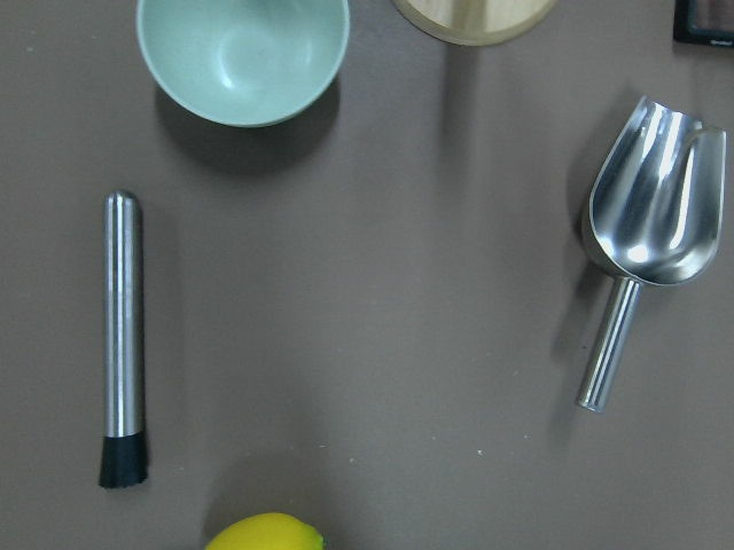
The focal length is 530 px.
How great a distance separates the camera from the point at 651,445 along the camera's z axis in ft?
1.359

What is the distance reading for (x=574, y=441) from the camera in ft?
1.348

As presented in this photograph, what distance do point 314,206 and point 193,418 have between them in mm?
182

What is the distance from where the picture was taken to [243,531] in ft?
1.173

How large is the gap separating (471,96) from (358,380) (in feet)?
0.765

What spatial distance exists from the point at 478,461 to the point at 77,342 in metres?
0.313

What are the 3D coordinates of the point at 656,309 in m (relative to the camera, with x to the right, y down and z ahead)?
(0.225, 0.029, 0.414)

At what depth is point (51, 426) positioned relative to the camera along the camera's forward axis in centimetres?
38.9

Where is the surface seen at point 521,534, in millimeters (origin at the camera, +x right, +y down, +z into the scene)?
(118, 202, 409)

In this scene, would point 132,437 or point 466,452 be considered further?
point 466,452

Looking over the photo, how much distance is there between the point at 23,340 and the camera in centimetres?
38.7

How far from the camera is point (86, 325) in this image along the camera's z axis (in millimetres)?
389

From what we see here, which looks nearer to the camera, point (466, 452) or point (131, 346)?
point (131, 346)

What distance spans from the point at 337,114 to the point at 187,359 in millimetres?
215

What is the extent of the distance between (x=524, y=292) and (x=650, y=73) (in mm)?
197

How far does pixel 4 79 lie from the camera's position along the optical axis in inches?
15.20

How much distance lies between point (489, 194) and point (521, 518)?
9.90 inches

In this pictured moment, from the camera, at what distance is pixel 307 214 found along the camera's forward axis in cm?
39.9

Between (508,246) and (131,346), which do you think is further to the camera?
(508,246)

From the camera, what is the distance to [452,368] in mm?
405

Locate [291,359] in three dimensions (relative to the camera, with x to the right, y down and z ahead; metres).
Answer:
(-0.057, 0.065, 0.398)
